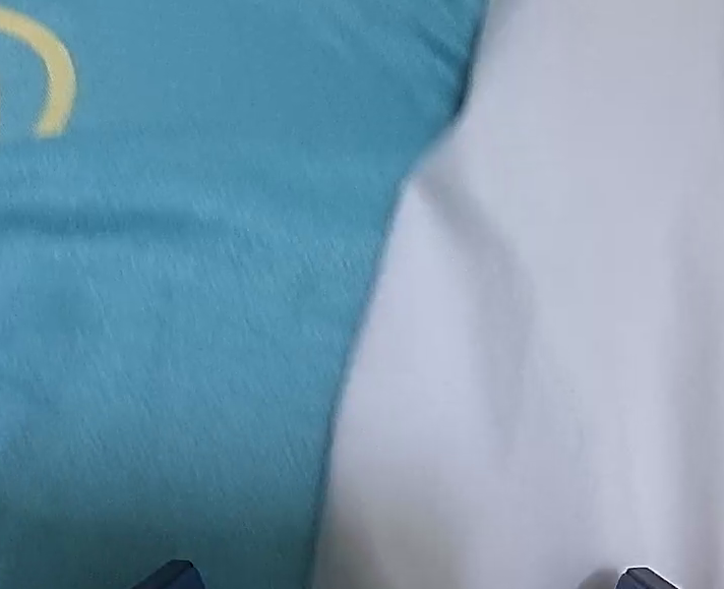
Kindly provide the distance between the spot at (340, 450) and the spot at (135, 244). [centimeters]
6.8 centimeters
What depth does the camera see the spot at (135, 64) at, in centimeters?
19.5 centimeters
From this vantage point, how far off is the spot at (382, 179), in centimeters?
20.4 centimeters
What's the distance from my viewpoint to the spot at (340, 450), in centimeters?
16.8 centimeters
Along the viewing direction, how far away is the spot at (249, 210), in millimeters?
188 millimeters
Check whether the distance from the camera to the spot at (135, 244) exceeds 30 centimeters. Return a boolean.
false
